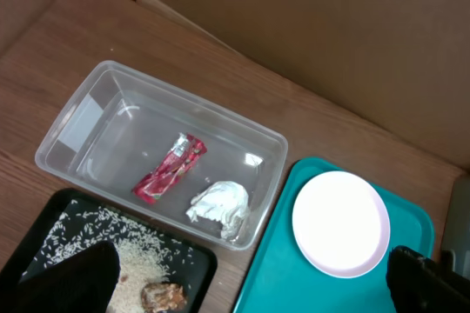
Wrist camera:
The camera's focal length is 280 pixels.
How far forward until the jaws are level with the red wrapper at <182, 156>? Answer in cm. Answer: 35.8
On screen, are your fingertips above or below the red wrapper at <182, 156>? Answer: below
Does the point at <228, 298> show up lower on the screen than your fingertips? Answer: yes
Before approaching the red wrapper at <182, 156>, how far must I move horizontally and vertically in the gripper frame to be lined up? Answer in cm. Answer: 12.2 to the left, 13.7 down
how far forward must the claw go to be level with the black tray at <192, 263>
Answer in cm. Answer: 26.6
